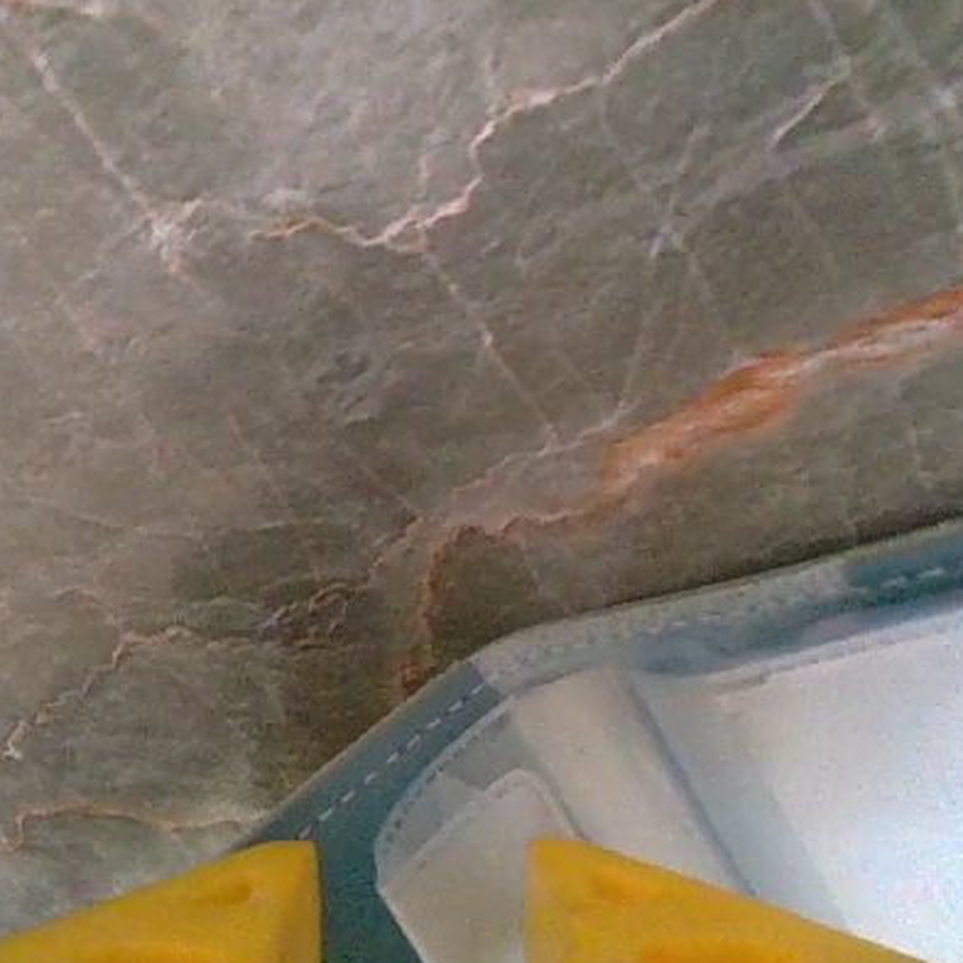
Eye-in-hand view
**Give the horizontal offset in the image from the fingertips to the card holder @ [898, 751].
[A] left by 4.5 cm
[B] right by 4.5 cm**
[B]

